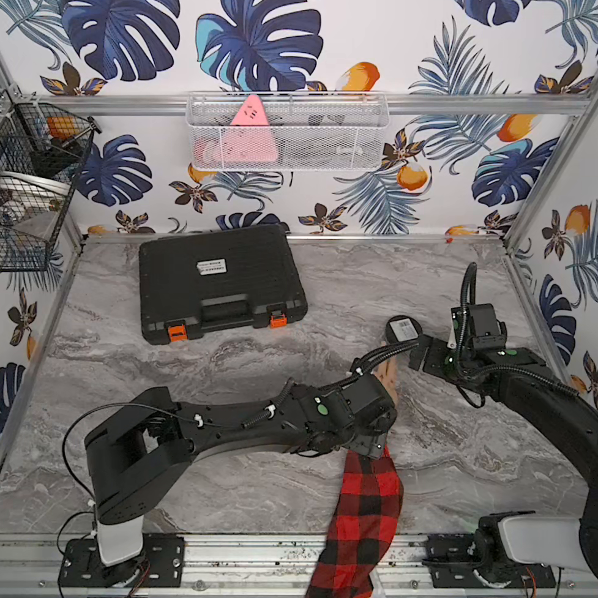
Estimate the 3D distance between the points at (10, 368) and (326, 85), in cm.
89.8
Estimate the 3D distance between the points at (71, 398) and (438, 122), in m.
0.99
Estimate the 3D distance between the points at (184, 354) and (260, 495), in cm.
34.3
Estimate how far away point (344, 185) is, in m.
1.15
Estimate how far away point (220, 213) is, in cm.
122.4
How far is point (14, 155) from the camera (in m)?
0.99
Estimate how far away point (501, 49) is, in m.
0.89
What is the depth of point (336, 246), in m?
1.23
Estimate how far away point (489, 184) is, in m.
1.15
